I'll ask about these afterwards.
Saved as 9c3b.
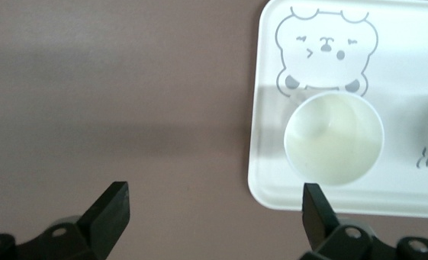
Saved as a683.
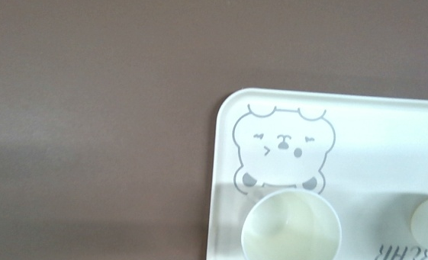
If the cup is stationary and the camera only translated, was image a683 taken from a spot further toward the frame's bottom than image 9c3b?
no
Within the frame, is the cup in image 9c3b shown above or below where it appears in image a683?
above
